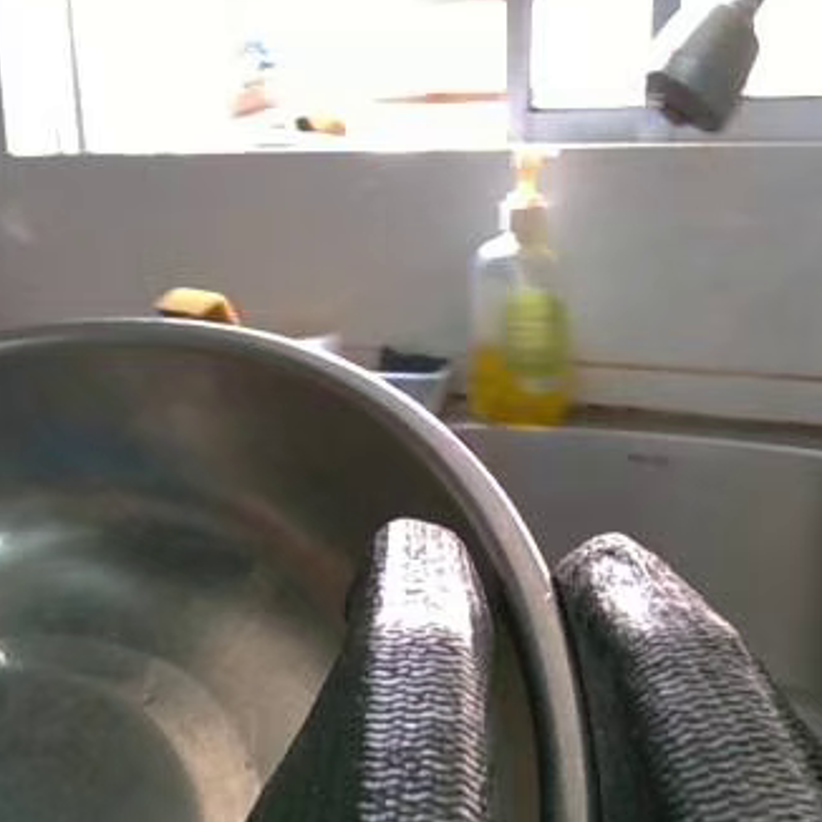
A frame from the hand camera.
Express the location of the soap bottle relative to the camera as a 3D vector in cm, with the axes being x right, y down, z forward.
[6.3, -6.9, 72.5]

